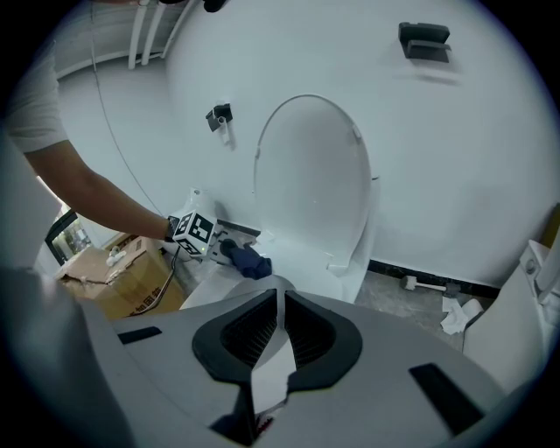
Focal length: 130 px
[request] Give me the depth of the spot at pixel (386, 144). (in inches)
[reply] Around 14.6 inches.
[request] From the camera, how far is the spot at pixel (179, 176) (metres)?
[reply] Around 1.344 metres.
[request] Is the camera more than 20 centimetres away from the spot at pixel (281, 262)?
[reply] Yes.
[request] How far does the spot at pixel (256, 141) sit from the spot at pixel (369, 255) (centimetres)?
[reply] Around 81.2 centimetres.
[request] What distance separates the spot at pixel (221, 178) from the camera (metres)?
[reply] Around 1.098 metres.
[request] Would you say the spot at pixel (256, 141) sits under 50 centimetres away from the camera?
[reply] No.
